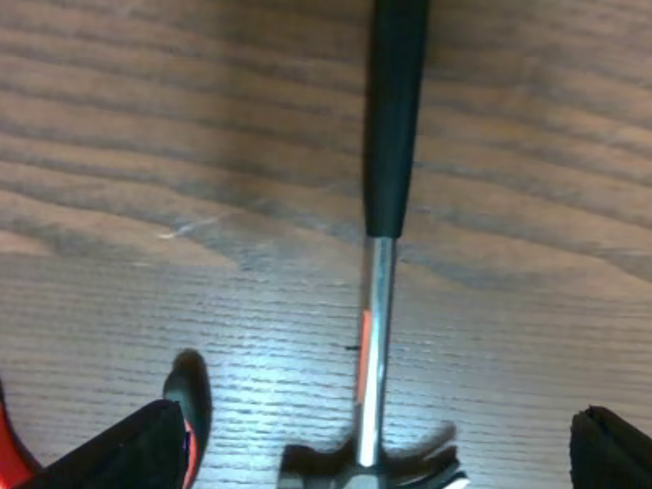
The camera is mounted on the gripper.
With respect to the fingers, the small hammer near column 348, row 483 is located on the left.
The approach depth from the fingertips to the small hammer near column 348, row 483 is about 5.8 centimetres.
